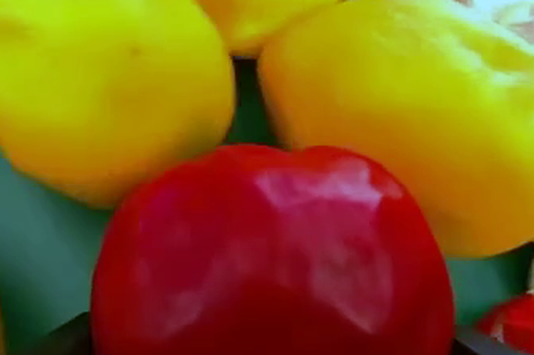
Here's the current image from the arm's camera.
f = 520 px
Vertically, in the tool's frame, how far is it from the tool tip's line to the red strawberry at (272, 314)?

It's 0.8in up.

